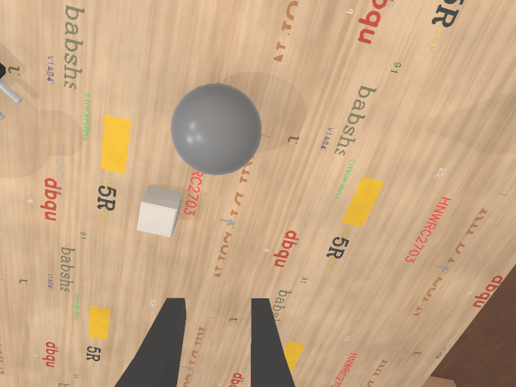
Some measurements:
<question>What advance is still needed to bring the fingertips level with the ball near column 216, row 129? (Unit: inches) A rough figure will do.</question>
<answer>around 5 inches</answer>
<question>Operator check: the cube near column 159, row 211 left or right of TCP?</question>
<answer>left</answer>
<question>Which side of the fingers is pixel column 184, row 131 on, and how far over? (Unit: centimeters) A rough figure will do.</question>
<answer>left: 3 centimeters</answer>
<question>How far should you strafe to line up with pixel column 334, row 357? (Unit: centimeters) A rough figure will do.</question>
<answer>right: 9 centimeters</answer>
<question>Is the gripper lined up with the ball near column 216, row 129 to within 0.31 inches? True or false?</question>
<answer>false</answer>
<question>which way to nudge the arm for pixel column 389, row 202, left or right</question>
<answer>right</answer>
